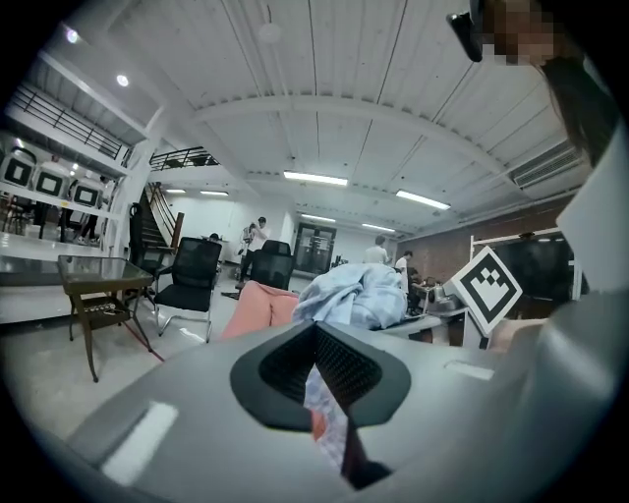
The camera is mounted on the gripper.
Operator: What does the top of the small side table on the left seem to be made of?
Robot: It seems to be made of glass.
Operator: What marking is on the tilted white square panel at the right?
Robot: A black and white blocky code pattern
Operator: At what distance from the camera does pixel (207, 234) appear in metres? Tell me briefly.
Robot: Somewhere near 4.28 meters.
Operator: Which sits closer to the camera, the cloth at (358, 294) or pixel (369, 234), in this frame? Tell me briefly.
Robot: The cloth at (358, 294) is closest.
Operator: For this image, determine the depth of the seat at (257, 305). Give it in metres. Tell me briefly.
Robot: It's about 0.52 meters away.
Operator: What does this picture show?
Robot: A fisheye view of a large white indoor workspace with chairs, a small side table, people in the background, and crumpled fabric just beyond a gripper.
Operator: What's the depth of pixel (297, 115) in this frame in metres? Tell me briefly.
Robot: Estimated at 1.69 meters.
